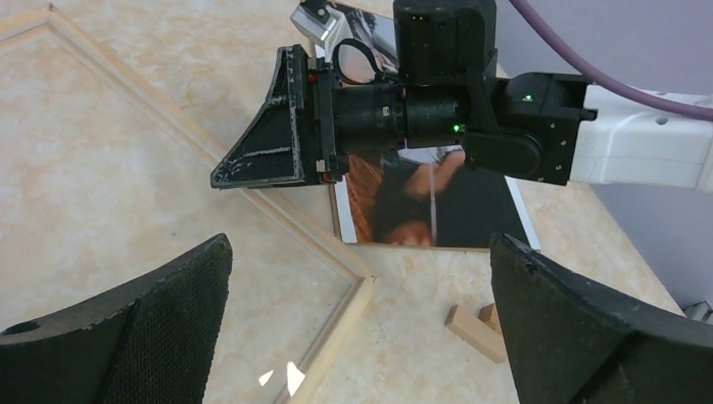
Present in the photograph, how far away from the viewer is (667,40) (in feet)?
2.14

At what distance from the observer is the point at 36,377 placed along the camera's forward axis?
0.06 meters

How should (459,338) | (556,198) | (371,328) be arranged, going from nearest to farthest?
1. (371,328)
2. (459,338)
3. (556,198)

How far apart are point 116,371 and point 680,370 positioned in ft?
0.29

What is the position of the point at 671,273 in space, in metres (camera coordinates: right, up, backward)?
(0.542, -0.123, -0.750)

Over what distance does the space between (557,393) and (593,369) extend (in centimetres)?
2.0

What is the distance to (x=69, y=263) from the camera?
0.36m

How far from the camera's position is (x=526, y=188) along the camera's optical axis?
66.3cm

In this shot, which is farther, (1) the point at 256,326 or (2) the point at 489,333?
(2) the point at 489,333

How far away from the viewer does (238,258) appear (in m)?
0.42

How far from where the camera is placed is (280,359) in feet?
1.29

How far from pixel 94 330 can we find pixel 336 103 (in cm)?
27.9

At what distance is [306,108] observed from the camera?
0.33 m

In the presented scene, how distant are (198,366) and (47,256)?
1.012 ft

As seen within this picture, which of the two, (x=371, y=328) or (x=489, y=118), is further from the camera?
(x=371, y=328)

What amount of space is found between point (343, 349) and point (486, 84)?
27.2 cm

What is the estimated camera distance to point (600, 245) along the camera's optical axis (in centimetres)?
67.5

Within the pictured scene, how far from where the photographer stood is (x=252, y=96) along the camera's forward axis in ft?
1.70

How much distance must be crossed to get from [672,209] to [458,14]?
24.33 inches

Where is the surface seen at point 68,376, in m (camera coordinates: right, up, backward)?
(-0.043, -0.026, -0.067)

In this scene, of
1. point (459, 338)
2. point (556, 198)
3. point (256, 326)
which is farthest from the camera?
point (556, 198)

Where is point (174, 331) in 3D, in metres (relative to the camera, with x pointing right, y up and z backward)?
(-0.042, -0.030, -0.103)

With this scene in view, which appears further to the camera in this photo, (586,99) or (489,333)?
(489,333)
